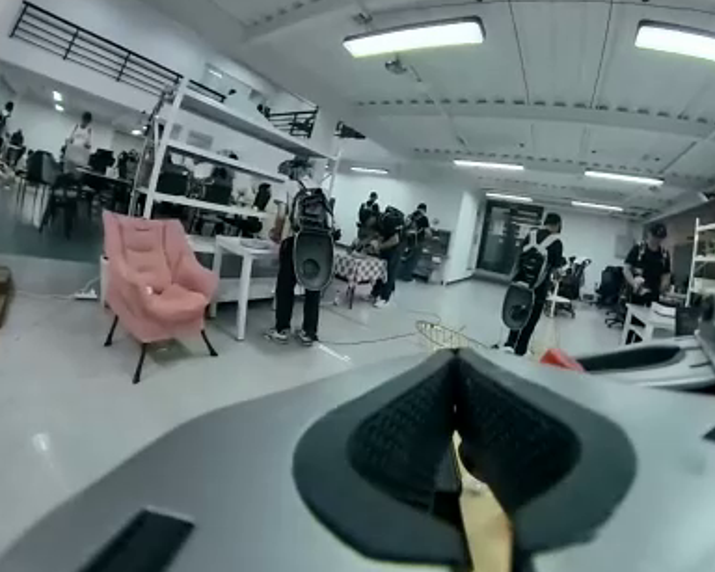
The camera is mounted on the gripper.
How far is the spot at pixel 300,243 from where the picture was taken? 230.3 centimeters.
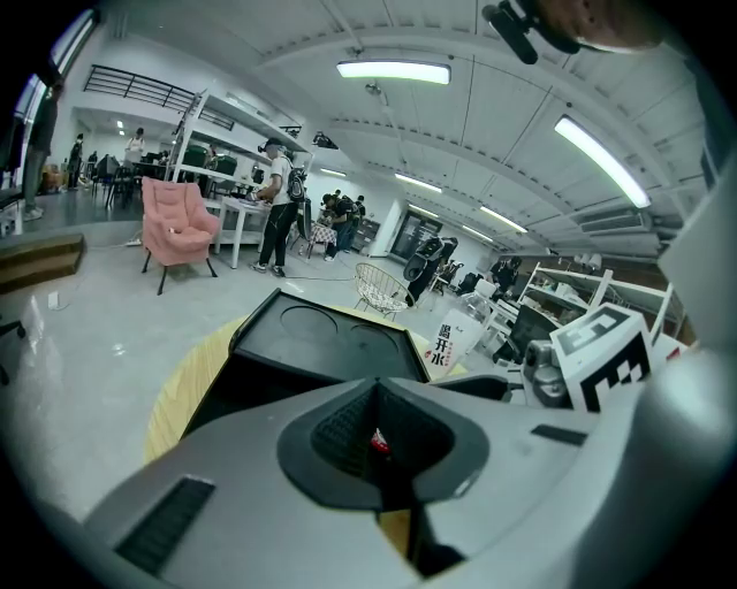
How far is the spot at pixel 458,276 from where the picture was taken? 452.3 centimeters.
